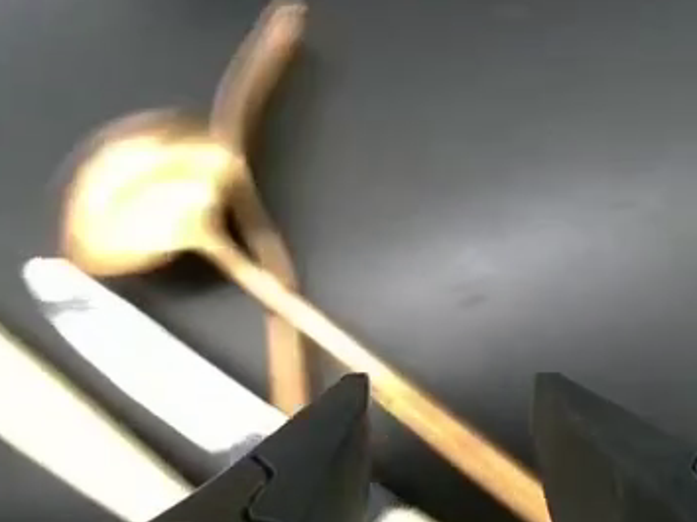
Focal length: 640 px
Query: Looking through the gripper camera, what's the vertical distance between the gripper's aim line and the gold spoon near (158, 178)? In millimetres, please. No need to be exact.
Result: up by 30
Query: What forward advance puts the fingertips level with the gold spoon near (158, 178)? In millimetres, please. No need to be exact. Leave out the unit.
Result: 49
Query: How far do I shift left or right to line up with the gold spoon near (158, 178)? In millimetres, please. No need to be exact.
Result: left by 64
